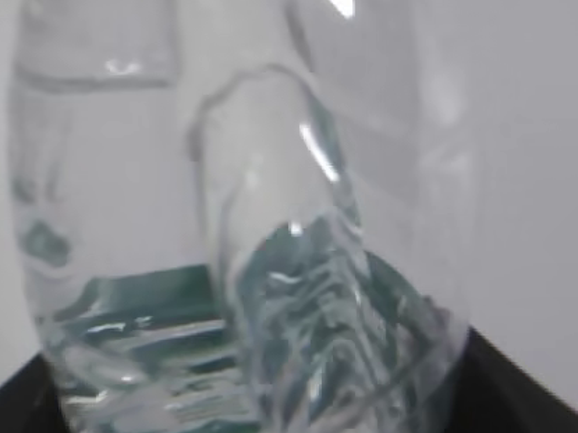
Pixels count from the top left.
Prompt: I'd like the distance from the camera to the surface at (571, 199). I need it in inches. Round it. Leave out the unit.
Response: 14

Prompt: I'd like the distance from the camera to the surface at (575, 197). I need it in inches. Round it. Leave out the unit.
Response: 14

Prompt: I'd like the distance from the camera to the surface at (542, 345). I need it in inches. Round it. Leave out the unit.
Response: 14

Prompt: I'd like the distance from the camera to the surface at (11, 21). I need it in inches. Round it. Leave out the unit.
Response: 11

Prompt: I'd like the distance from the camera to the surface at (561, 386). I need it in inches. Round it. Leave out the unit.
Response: 14

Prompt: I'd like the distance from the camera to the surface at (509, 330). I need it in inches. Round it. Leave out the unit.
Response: 14

